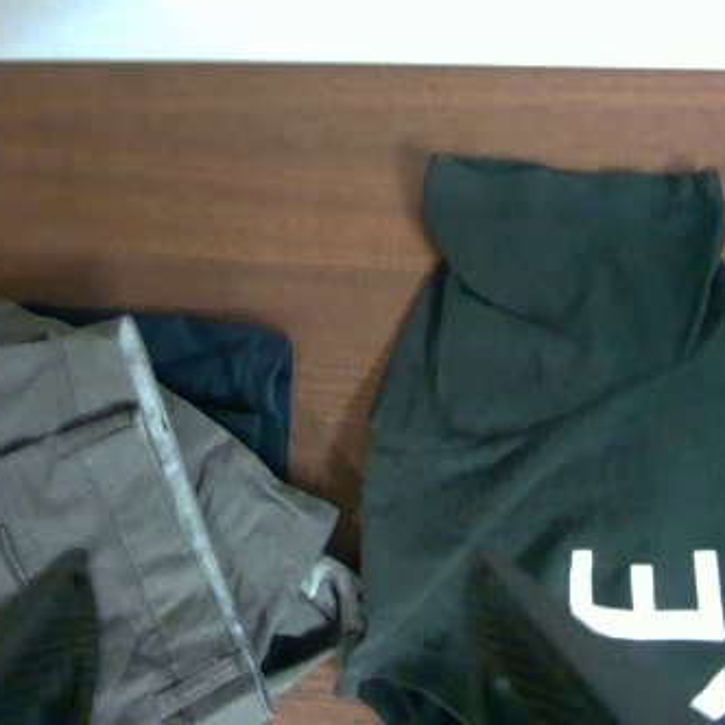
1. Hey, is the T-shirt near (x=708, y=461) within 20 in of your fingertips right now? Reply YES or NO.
YES.
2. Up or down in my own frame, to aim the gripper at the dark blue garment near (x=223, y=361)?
Shift down.
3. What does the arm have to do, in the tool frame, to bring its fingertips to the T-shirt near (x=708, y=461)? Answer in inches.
It's 9.7 in right, 7.0 in down and 10.5 in forward in the gripper's frame.
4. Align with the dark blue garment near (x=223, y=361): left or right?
Hmm, left.
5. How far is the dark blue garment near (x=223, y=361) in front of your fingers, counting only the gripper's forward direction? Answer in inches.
Looks like 12.8 in.
